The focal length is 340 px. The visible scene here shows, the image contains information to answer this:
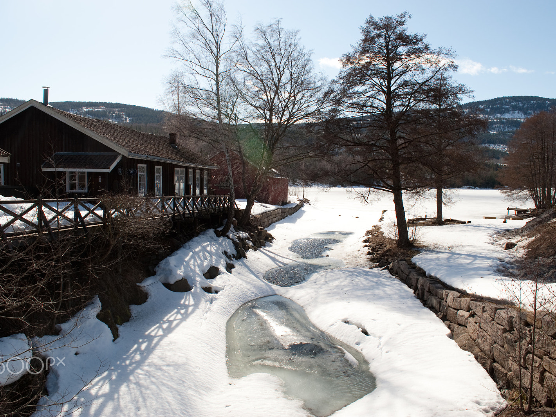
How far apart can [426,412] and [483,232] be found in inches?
528

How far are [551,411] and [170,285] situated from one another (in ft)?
30.5

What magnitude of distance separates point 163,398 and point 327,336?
176 inches

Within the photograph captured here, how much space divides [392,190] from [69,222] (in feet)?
38.9

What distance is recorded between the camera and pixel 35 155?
51.5ft

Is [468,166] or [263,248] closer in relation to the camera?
[468,166]

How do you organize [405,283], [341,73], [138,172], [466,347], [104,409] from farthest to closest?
[138,172]
[341,73]
[405,283]
[466,347]
[104,409]

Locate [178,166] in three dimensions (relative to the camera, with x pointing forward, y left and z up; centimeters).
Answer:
(2104, 622, 260)

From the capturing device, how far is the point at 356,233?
23.3m

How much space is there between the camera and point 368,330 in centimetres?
862

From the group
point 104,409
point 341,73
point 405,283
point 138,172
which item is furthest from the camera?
point 138,172

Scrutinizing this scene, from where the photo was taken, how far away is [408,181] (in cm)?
1477

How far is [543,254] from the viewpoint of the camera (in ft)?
31.8

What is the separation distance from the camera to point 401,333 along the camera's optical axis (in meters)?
8.04

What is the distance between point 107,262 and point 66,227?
5.42ft

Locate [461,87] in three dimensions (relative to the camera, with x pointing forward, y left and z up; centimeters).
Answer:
(1277, -701, 462)

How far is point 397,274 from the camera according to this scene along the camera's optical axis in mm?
12414

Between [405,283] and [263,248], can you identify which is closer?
[405,283]

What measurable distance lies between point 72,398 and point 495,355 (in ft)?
25.0

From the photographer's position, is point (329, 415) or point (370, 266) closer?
point (329, 415)

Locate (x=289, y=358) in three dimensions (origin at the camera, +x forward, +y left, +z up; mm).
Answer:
(7861, -283, -3502)

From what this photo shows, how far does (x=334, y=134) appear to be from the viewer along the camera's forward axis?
14.0 meters

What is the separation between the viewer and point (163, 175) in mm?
19337
